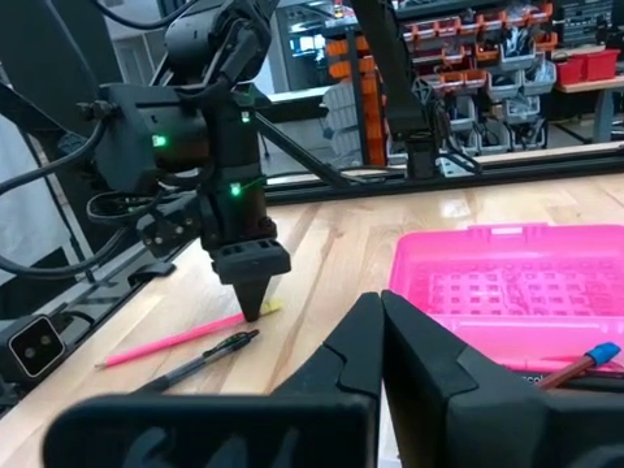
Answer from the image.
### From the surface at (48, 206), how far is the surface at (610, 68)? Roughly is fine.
roughly 279 cm

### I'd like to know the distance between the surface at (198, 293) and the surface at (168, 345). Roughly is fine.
They're about 10 cm apart.

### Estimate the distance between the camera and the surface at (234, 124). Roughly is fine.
It's 34 cm away.

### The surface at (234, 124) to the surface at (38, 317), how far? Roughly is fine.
approx 26 cm

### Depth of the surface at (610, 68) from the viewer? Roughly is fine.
About 175 cm from the camera.

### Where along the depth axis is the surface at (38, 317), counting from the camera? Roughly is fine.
That's 40 cm.

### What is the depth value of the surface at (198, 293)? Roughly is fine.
Depth: 50 cm.

